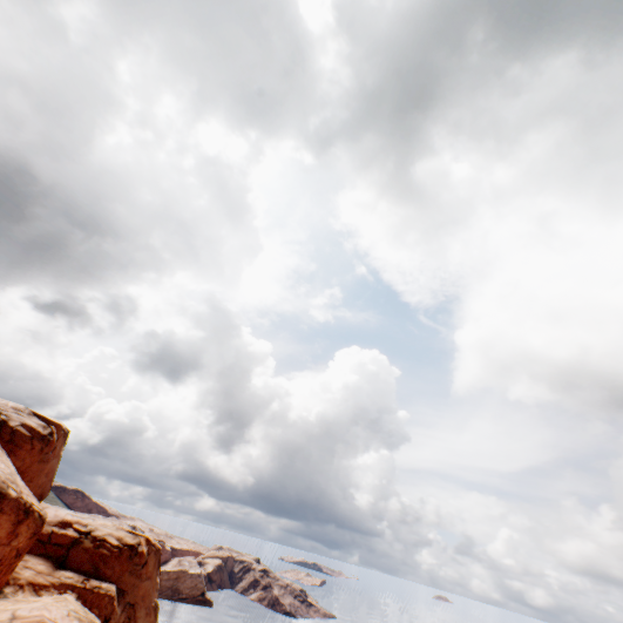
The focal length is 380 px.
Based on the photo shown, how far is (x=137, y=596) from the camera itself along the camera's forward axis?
140 ft

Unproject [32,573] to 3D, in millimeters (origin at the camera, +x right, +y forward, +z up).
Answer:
(-25607, 34268, -24296)

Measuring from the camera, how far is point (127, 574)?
4095 centimetres

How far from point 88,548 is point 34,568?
5.66 m

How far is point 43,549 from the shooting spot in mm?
37221

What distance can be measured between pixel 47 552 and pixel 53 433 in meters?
12.7

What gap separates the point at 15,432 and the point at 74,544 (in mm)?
16032

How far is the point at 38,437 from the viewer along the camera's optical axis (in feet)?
112

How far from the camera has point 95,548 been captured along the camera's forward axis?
132 feet

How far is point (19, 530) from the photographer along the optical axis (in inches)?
1021

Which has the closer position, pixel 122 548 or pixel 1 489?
pixel 1 489

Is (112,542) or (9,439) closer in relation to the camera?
(9,439)

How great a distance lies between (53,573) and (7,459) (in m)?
15.0

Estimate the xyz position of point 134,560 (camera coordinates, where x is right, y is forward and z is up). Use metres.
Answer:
(-20.26, 42.54, -28.87)

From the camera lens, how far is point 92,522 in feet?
147

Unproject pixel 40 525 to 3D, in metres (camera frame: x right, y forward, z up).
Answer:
(-19.82, 27.47, -15.85)

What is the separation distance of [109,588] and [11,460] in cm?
1752

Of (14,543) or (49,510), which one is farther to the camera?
(49,510)

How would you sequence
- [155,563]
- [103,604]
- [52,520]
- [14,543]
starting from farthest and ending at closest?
1. [155,563]
2. [52,520]
3. [103,604]
4. [14,543]

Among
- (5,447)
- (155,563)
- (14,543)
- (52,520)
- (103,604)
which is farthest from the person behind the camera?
(155,563)

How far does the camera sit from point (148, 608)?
43.8 m

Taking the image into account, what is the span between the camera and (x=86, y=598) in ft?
117

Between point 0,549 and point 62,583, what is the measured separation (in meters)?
14.9
